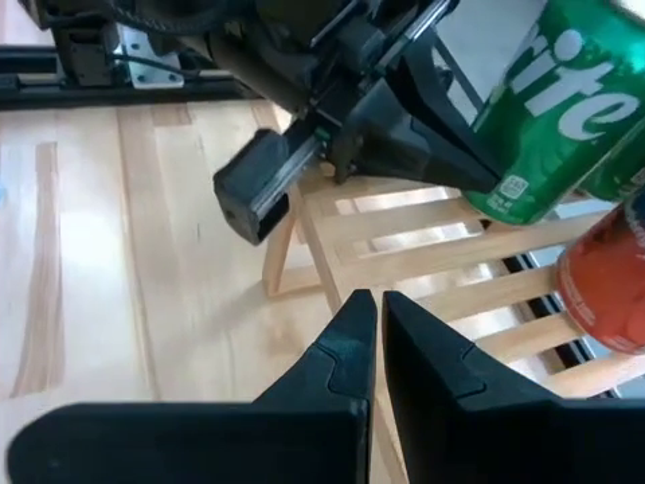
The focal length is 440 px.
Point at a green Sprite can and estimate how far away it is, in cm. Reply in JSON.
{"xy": [606, 53], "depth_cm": 17.4}
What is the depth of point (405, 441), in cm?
8.4
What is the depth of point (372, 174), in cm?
23.1
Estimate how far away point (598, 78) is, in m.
0.18
